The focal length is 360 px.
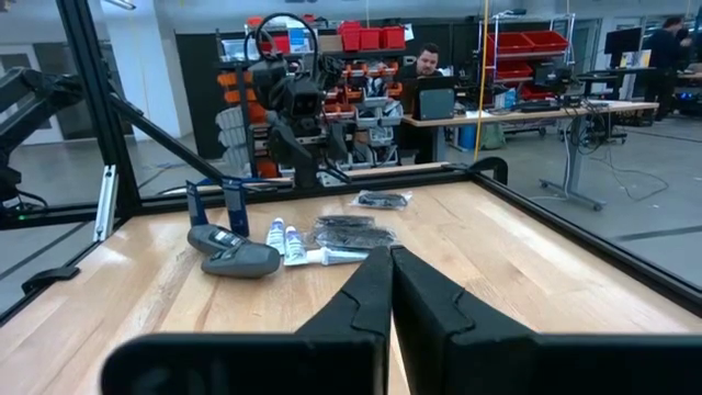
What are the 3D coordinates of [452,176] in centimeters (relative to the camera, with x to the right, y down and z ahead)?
(22.0, -5.5, 79.2)

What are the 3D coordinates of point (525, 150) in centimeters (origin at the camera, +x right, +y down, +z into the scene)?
(216.2, -62.6, 444.9)

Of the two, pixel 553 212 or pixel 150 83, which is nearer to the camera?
pixel 553 212

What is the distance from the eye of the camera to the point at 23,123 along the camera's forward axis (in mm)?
611

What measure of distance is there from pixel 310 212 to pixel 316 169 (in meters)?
0.117

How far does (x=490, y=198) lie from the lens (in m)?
0.690

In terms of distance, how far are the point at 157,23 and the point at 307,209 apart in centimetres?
469.3

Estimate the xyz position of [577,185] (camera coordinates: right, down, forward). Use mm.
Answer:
(1879, -125, 2970)

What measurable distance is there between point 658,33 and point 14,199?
5.975 metres

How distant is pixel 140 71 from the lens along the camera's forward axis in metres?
4.287

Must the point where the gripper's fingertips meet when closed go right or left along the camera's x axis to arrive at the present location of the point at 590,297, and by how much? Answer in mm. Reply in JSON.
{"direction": "right", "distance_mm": 243}

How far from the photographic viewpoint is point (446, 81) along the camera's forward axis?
2.252m

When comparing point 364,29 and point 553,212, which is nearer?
point 553,212

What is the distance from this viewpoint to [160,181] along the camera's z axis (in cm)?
346.2

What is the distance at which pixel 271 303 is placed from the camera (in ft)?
1.341

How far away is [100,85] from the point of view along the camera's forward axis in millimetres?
632

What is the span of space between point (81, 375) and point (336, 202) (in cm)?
47.7

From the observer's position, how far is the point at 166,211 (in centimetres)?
72.4

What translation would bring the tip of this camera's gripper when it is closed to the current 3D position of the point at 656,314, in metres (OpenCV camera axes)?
(0.287, 0.093, 0.238)

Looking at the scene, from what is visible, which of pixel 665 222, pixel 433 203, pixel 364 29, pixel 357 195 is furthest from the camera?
pixel 665 222

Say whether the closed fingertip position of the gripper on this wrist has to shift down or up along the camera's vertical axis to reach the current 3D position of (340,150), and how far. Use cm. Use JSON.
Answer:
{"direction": "up", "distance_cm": 9.6}

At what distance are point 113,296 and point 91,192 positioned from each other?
368.0cm

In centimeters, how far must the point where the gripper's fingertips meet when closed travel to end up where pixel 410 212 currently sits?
54.0

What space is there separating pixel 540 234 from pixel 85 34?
2.685 ft

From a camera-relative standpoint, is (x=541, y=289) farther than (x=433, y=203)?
No

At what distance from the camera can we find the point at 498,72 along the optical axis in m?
4.673

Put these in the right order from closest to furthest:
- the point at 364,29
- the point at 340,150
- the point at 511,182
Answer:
the point at 340,150 < the point at 364,29 < the point at 511,182
